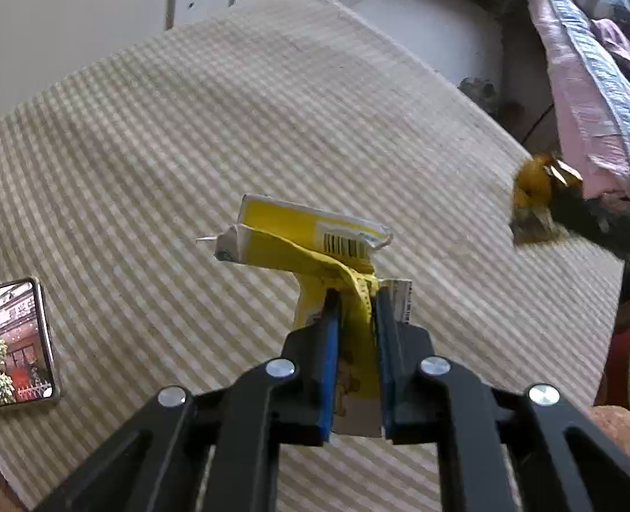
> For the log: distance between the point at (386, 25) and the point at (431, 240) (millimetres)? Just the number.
1337
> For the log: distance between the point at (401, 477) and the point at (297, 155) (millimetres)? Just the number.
236
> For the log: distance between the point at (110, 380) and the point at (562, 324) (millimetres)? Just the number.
343
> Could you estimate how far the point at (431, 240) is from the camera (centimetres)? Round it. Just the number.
26
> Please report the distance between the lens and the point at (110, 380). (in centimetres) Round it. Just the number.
17
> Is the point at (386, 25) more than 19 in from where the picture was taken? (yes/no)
yes
